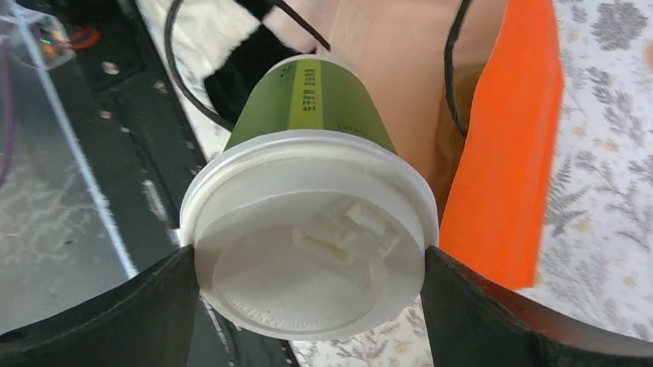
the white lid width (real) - 8.2 cm.
